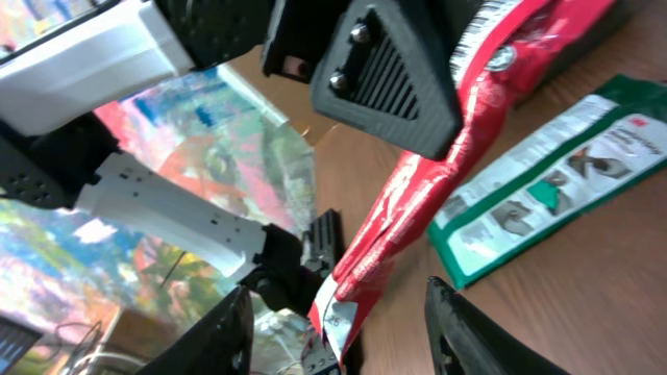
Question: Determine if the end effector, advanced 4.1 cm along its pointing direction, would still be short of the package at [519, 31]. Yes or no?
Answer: No.

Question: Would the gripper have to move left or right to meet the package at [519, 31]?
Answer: Right.

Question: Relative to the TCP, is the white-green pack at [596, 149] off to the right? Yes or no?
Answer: Yes.

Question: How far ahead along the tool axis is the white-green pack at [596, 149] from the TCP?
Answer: 267 mm.

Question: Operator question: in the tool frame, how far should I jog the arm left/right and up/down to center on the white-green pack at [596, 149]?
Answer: Right 279 mm, down 40 mm.

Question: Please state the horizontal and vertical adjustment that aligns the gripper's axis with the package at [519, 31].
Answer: Right 49 mm, up 71 mm.

